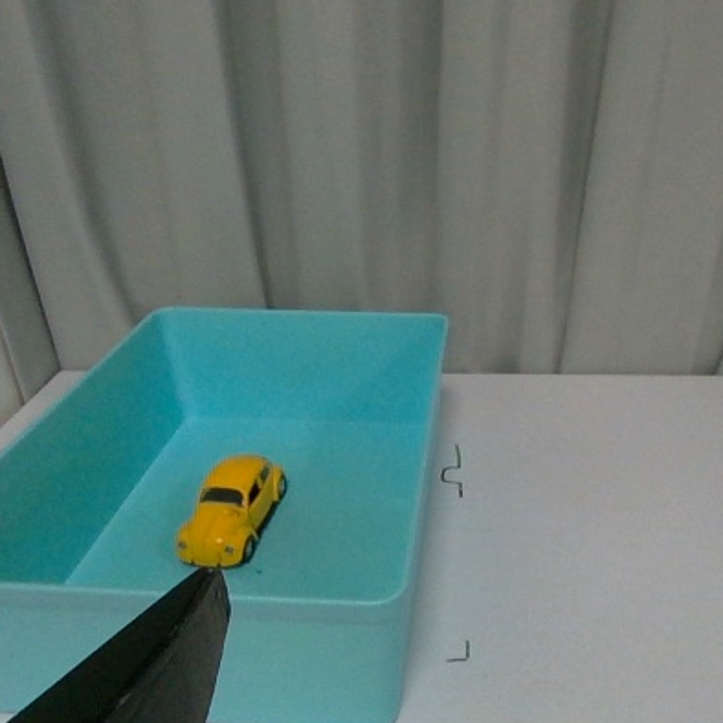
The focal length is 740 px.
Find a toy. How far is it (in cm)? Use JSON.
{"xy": [243, 490], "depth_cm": 45.8}
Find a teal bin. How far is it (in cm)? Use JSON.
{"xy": [50, 551], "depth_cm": 43.5}
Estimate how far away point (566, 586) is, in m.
0.466
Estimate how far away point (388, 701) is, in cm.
35.1
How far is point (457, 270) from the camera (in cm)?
61.2
